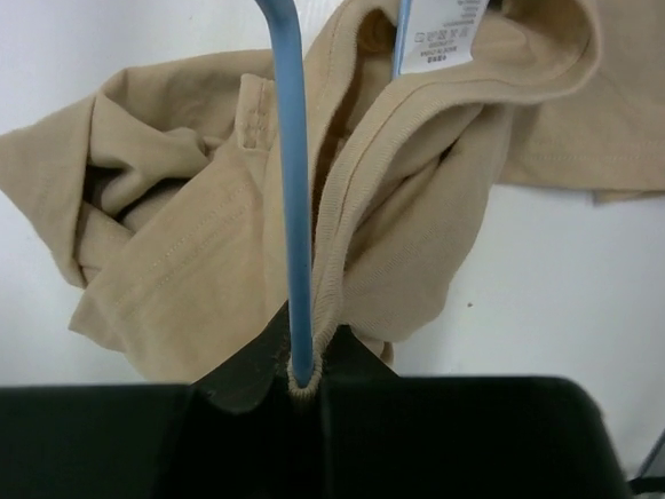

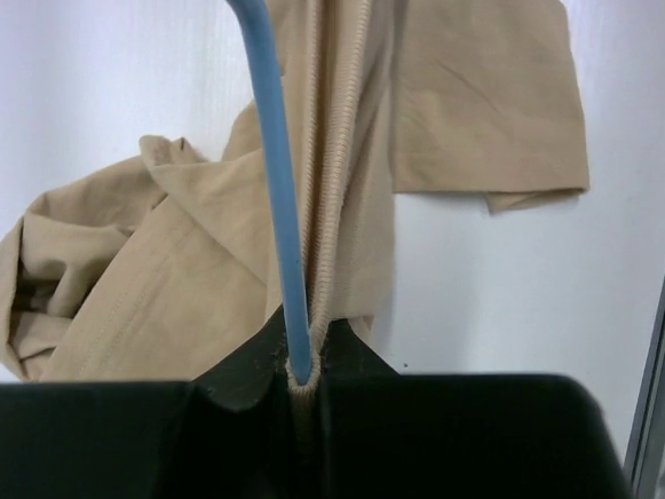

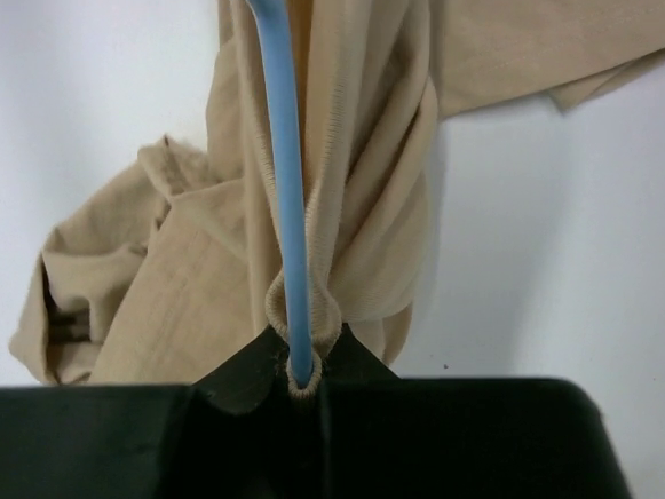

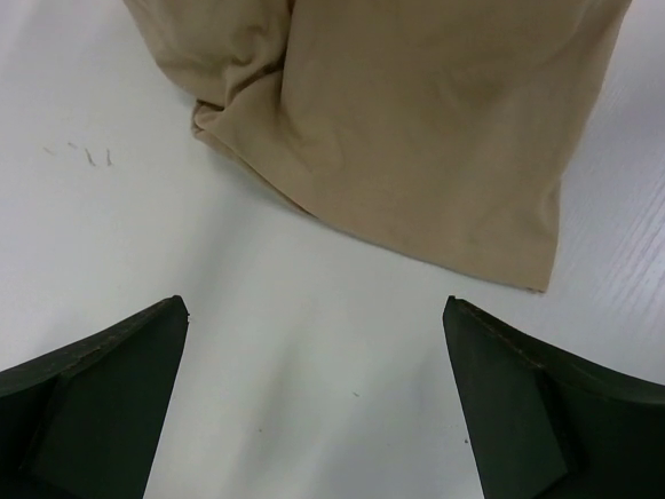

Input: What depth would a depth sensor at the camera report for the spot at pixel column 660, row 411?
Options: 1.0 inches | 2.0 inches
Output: 2.0 inches
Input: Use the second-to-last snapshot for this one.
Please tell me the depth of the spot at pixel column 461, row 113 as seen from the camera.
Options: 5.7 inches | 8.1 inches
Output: 8.1 inches
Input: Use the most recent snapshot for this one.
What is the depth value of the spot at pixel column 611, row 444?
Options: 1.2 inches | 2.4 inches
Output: 2.4 inches
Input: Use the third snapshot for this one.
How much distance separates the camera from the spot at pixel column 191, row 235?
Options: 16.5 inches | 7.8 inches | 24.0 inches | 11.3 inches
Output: 7.8 inches
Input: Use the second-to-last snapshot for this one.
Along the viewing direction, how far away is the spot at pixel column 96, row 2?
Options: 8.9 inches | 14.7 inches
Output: 8.9 inches
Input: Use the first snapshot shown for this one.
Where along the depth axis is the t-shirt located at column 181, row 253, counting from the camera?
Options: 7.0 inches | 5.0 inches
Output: 7.0 inches
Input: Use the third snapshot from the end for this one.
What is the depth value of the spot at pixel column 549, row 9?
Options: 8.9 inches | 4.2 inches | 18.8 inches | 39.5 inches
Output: 8.9 inches
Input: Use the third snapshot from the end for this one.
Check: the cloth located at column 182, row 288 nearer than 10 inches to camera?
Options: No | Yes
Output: Yes
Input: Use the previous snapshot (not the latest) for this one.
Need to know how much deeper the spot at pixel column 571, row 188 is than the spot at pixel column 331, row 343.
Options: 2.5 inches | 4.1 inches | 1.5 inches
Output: 4.1 inches
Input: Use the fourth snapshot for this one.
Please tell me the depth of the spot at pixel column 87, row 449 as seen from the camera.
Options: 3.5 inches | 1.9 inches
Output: 3.5 inches
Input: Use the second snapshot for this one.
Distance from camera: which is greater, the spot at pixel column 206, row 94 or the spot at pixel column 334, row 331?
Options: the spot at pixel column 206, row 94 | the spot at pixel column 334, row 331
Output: the spot at pixel column 206, row 94
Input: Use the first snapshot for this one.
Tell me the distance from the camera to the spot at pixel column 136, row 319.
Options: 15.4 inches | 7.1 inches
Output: 7.1 inches
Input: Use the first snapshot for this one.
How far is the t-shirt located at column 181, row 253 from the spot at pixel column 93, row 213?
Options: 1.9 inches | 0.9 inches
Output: 1.9 inches
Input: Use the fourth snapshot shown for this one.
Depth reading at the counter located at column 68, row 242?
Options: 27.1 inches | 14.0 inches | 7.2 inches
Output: 14.0 inches
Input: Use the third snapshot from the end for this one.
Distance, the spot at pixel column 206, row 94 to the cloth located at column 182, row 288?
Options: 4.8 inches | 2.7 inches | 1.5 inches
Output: 4.8 inches
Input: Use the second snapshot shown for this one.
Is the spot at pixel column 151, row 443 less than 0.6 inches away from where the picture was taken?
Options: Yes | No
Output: No
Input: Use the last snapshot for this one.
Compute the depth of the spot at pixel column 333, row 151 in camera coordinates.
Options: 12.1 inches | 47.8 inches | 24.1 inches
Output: 12.1 inches
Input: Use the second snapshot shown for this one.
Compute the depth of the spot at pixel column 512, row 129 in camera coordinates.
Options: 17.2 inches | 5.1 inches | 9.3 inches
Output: 9.3 inches
